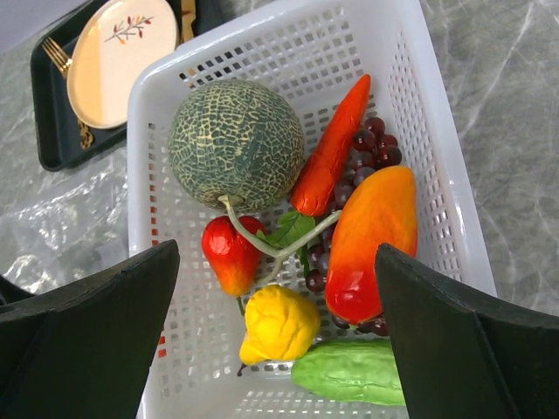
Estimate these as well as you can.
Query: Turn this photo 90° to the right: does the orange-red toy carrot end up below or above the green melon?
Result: below
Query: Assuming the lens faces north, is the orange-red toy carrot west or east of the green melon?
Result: east
